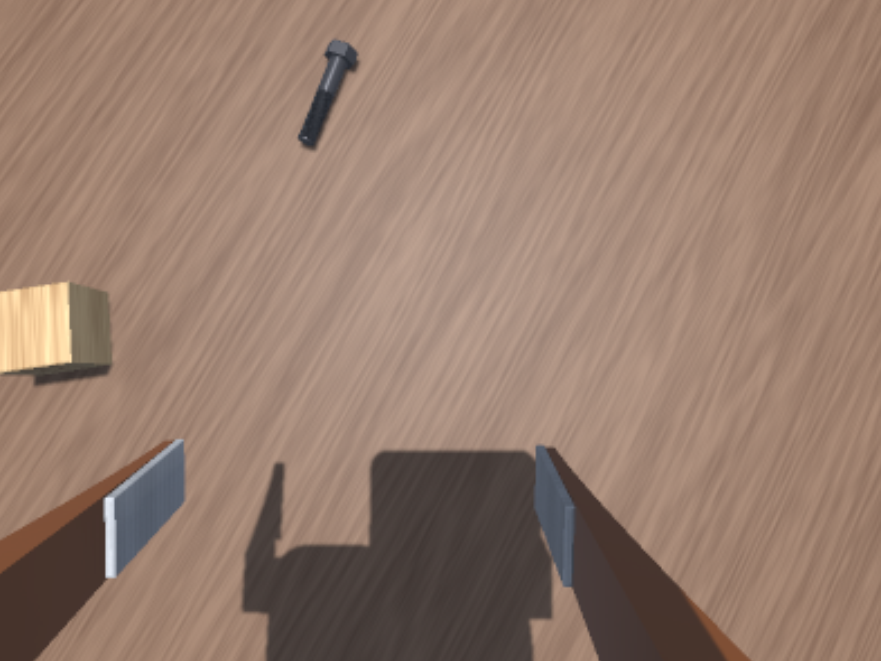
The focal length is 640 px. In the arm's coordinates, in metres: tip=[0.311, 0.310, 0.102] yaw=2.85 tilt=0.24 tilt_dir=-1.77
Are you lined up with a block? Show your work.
Block: pixel (48, 330)
Where the gripper would land: (394, 436)
Error right in the image ≈ -0.130 m
Error up in the image ≈ 0.039 m
Image right, in the arm's axes = (cos(yaw), sin(yaw)) = (cos(2.85), sin(2.85)) = (-0.958, 0.287)
Image up, in the arm's axes = (-sin(yaw), cos(yaw)) = (-0.287, -0.958)
Move = error right * image right + error up * image up = -0.130 * (-0.958, 0.287) + 0.039 * (-0.287, -0.958) = (0.113, -0.075) m
New position = tip + move = (0.311, 0.310) + (0.113, -0.075) = (0.424, 0.235) m
Distance to move = sqrt(0.113^2 + (-0.075)^2) = 0.136 m
Lined up (within 0.02 m)? 0.136 >= 0.02, so no
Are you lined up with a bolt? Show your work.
Bolt: pixel (328, 88)
Where the gripper would land: (394, 436)
Error right in the image ≈ -0.033 m
Error up in the image ≈ 0.148 m
Image right, in the arm's axes = (cos(yaw), sin(yaw)) = (cos(2.85), sin(2.85)) = (-0.958, 0.287)
Image up, in the arm's axes = (-sin(yaw), cos(yaw)) = (-0.287, -0.958)
Move = error right * image right + error up * image up = -0.033 * (-0.958, 0.287) + 0.148 * (-0.287, -0.958) = (-0.011, -0.151) m
New position = tip + move = (0.311, 0.310) + (-0.011, -0.151) = (0.300, 0.159) m
Distance to move = sqrt((-0.011)^2 + (-0.151)^2) = 0.151 m
Lined up (within 0.02 m)? 0.151 >= 0.02, so no
